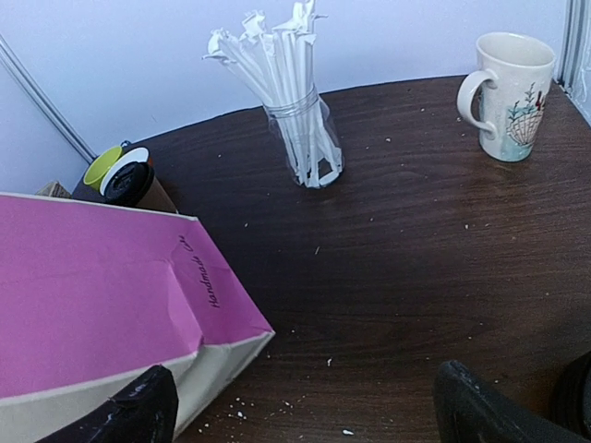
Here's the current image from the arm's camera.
Of the spot at pixel [241, 237] and the spot at pixel [449, 185], the lower depth value goes to the spot at pixel [449, 185].
Of the spot at pixel [512, 373] and the spot at pixel [528, 50], the more remote from the camera is the spot at pixel [528, 50].
The depth of the spot at pixel [522, 56] is 270 mm.
